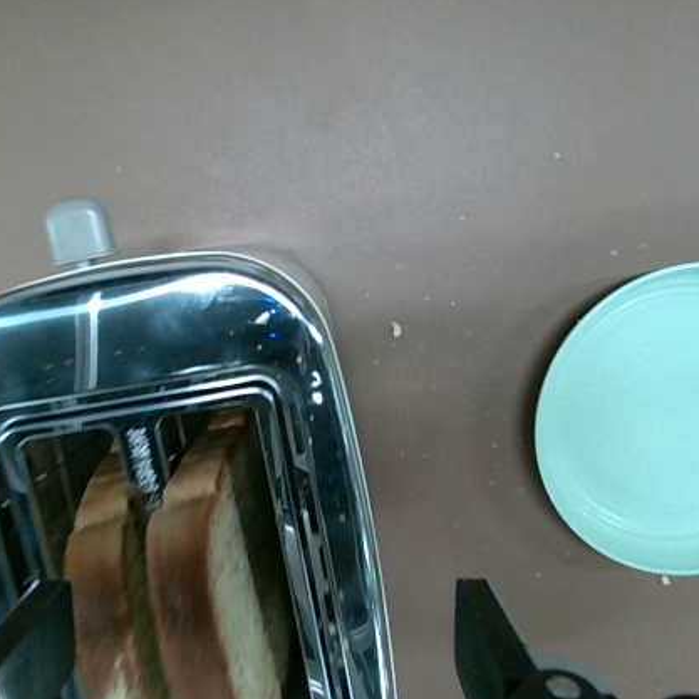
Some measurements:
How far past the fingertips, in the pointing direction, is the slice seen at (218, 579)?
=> about 43 mm
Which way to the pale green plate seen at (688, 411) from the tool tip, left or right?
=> right
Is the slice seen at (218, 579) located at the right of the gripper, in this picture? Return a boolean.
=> false
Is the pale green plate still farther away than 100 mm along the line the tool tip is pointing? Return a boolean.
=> true
